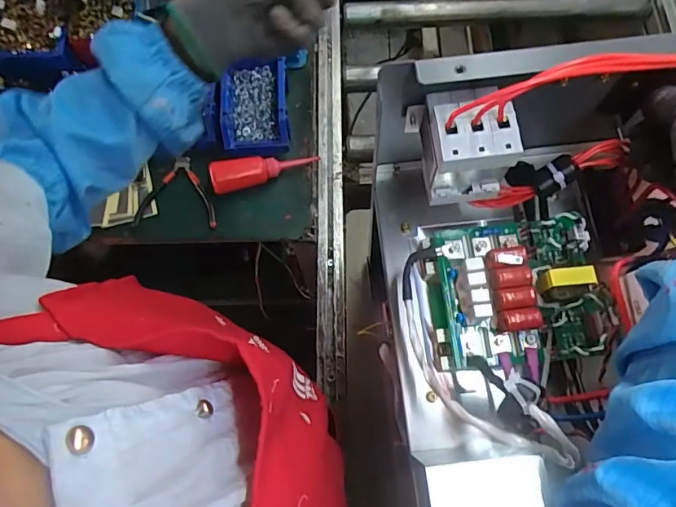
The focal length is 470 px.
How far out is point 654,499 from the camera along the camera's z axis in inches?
8.40

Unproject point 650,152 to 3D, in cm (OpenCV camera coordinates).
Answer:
(22.2, -7.2, 33.4)

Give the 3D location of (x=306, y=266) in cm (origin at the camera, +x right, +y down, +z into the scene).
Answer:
(-7.5, 3.0, 112.4)

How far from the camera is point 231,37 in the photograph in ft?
1.358

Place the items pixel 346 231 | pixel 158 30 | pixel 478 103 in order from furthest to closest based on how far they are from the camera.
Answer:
pixel 346 231 > pixel 158 30 > pixel 478 103

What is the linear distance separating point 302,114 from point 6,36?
0.513 meters

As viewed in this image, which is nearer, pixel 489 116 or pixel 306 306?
pixel 489 116

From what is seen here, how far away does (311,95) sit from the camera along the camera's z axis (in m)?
0.797

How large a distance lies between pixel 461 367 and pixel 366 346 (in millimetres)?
328

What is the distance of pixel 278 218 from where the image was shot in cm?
73.7

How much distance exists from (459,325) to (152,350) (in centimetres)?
23.0

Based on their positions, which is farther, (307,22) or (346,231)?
(346,231)

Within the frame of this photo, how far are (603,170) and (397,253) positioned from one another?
0.688 ft

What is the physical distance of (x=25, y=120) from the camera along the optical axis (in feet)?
1.297

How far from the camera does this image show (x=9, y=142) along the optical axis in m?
0.377

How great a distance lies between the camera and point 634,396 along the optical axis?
9.48 inches

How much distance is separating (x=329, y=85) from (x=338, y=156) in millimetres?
152

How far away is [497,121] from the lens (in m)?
0.319

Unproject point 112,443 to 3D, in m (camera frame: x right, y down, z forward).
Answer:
(-0.094, 0.079, 0.196)

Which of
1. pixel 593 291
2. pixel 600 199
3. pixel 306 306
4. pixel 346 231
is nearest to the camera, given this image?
pixel 593 291

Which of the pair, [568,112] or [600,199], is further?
[600,199]

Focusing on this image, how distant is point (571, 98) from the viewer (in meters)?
0.386

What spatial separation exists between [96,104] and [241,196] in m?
0.356
